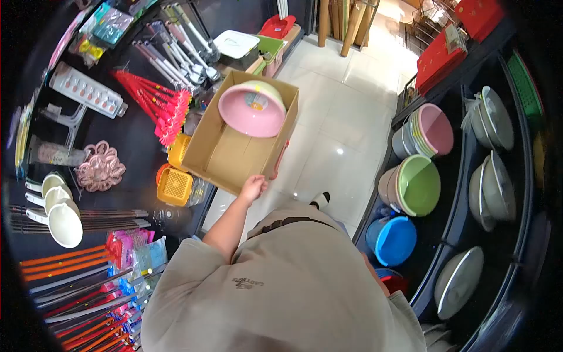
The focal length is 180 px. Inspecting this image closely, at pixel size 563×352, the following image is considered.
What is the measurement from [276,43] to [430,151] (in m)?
1.508

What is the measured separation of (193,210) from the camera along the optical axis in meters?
1.255

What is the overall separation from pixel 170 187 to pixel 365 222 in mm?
1502

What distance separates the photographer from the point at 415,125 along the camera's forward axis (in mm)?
913

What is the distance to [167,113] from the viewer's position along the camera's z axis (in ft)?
2.594

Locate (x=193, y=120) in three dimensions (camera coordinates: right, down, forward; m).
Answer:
(-0.680, -0.442, 1.216)

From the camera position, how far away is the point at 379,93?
63.84 inches

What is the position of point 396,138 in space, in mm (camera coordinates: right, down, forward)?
(990, -344, 1316)

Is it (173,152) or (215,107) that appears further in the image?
(173,152)

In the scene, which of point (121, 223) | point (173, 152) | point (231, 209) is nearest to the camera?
point (231, 209)

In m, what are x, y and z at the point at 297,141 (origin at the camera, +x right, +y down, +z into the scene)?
(0.129, -0.317, 1.552)

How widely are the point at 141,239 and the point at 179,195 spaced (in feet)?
1.440

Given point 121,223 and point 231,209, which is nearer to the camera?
point 231,209

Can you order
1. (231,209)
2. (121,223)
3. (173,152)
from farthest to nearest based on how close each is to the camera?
(173,152) → (121,223) → (231,209)

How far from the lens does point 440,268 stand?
477 millimetres

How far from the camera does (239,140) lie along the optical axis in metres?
1.062

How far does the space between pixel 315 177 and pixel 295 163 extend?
203 mm

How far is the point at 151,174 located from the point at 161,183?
0.194 metres

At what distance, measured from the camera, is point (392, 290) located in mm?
997

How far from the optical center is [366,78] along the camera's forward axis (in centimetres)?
169.2

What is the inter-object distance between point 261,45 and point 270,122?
1.063 m

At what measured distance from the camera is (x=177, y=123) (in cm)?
81.3

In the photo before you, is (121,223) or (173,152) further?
(173,152)
